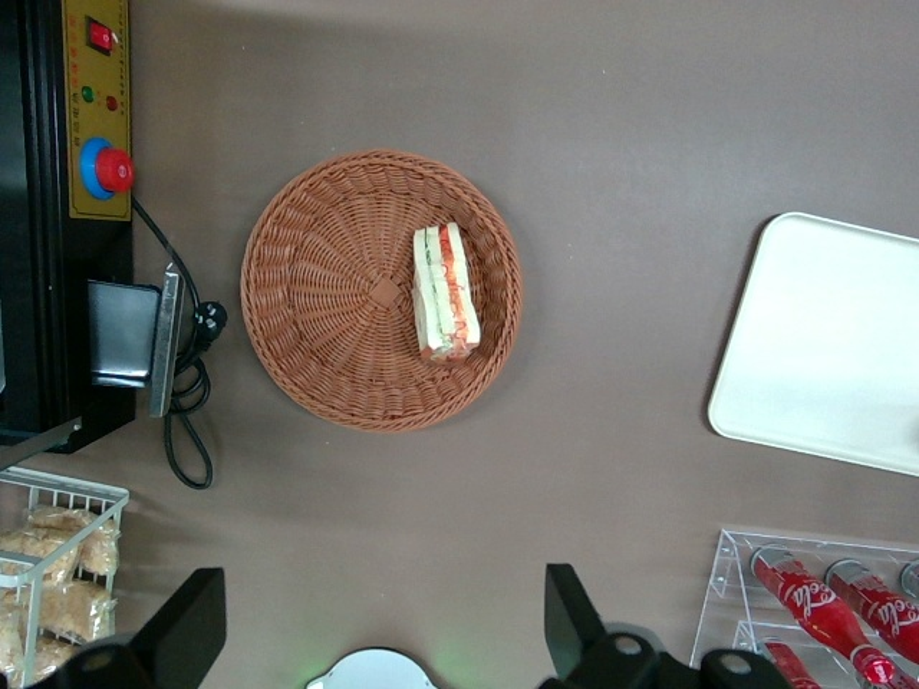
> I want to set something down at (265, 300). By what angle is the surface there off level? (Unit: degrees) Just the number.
56
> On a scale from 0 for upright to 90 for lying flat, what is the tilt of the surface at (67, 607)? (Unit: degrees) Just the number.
83
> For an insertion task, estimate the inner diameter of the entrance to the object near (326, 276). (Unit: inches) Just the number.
11
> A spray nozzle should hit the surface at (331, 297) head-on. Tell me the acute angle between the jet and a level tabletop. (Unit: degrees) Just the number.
88
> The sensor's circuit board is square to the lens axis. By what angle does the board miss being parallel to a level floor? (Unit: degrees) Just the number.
10
